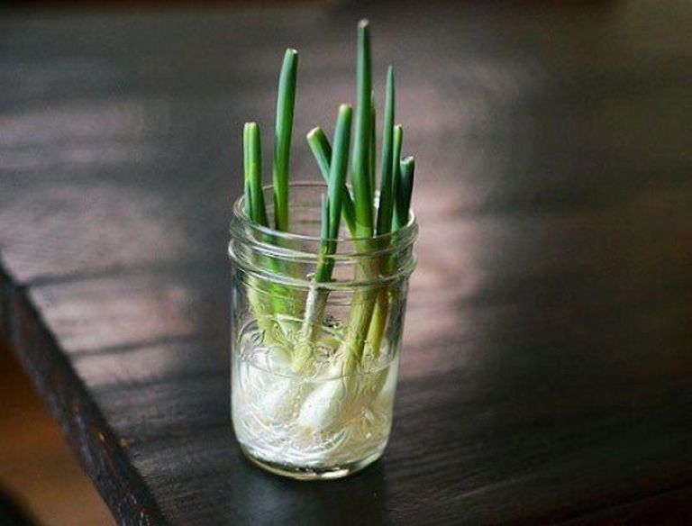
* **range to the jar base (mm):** 749
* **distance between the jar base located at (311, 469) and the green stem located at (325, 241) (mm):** 96
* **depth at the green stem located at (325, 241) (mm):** 720
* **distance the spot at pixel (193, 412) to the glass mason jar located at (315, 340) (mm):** 96
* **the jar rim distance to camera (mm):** 716
